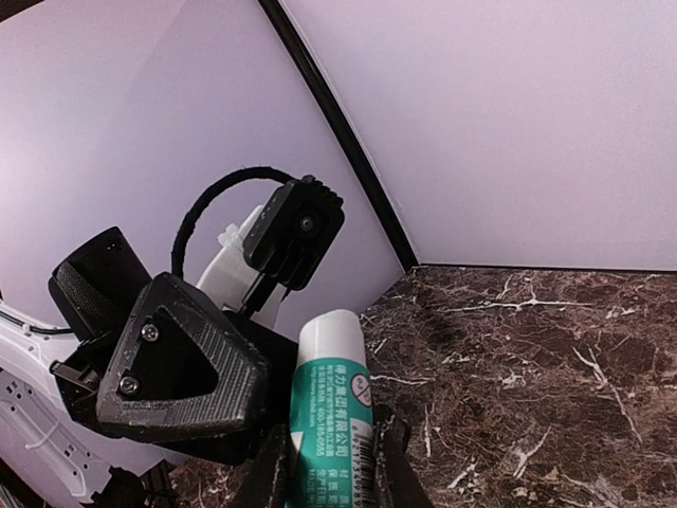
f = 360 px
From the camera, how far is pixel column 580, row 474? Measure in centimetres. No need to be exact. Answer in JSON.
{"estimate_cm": 24}

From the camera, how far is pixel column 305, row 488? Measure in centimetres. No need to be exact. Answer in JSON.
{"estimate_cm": 6}

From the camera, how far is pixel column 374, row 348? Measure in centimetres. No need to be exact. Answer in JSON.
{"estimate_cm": 63}

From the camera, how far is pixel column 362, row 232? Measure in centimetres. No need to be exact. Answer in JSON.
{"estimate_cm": 84}

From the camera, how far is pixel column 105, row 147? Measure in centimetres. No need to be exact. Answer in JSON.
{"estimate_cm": 55}

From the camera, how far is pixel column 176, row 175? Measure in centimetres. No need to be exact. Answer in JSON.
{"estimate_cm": 62}

